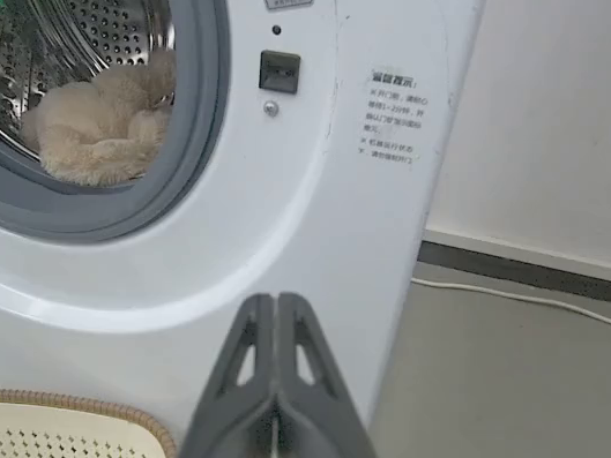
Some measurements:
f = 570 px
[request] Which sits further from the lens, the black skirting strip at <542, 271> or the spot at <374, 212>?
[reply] the black skirting strip at <542, 271>
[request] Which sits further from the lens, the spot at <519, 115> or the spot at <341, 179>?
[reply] the spot at <519, 115>
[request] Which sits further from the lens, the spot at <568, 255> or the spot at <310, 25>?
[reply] the spot at <568, 255>
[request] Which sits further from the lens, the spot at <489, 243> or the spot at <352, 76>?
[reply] the spot at <489, 243>
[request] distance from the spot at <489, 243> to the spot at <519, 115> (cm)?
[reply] 21.7 centimeters
